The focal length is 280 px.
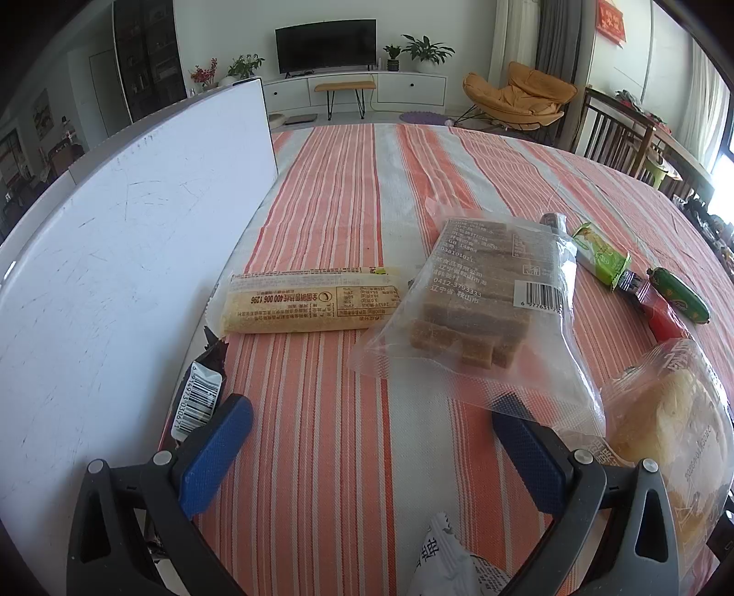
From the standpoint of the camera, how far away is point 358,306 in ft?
0.42

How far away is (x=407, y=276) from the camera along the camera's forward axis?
5.95 inches

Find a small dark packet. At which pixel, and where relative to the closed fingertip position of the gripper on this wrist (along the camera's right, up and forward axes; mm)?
(199, 394), offset (-66, 4, -39)

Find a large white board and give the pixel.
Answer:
(114, 274)

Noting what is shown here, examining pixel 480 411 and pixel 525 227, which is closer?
pixel 480 411

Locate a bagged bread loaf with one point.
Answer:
(670, 421)

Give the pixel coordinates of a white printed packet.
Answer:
(440, 564)

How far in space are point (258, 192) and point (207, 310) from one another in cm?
10.9

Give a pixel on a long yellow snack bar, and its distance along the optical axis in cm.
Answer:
[312,300], 12.6 cm

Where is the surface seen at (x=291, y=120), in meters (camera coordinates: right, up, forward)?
(-0.660, 1.634, 1.895)

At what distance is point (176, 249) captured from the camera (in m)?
0.11

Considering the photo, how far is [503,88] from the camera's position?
4.644 feet

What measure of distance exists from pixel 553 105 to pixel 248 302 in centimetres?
202.4

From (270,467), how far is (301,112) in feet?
8.83

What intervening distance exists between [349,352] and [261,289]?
0.168 feet

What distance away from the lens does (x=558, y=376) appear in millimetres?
89

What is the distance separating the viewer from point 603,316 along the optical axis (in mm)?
135

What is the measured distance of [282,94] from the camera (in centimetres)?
181.4

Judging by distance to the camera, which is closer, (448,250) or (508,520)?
(508,520)

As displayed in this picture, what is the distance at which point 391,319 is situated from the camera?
12.2 centimetres

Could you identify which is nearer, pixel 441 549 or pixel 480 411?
pixel 441 549

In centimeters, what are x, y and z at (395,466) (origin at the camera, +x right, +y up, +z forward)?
(0.9, -5.7, 9.6)
